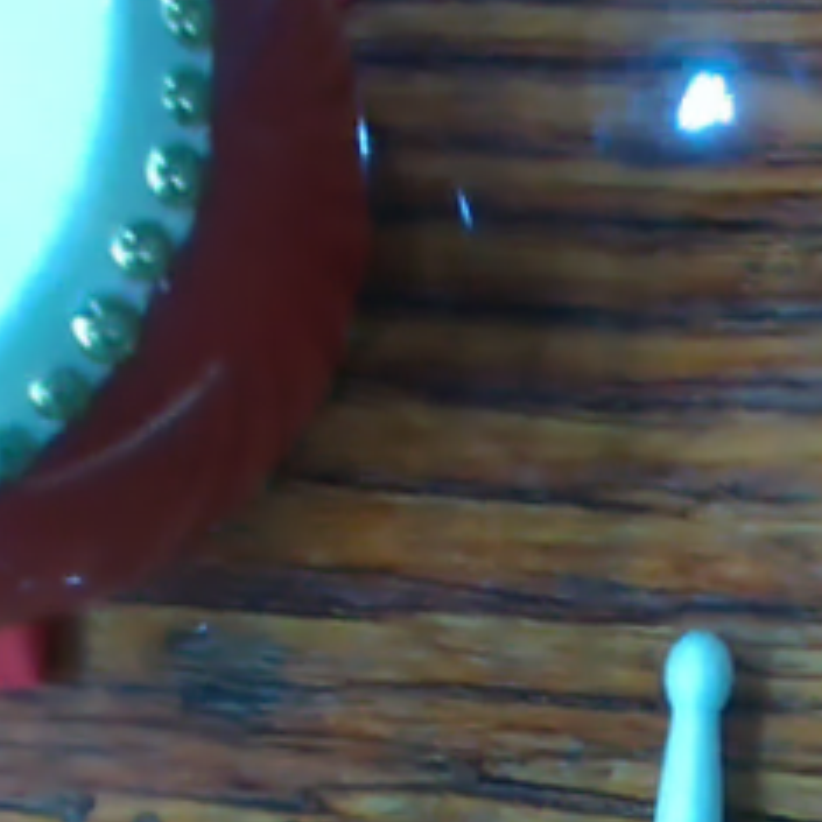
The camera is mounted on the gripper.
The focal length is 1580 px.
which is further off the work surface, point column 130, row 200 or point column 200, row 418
Point column 130, row 200.

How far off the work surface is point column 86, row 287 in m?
0.111 m.

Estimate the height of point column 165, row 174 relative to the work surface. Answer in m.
0.109 m.

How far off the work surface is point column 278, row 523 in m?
0.000 m.

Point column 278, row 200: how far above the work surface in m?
0.080 m.

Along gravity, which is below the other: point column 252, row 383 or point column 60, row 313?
Point column 252, row 383.

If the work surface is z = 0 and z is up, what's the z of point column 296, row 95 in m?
0.077 m.

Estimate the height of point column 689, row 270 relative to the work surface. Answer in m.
0.000 m.

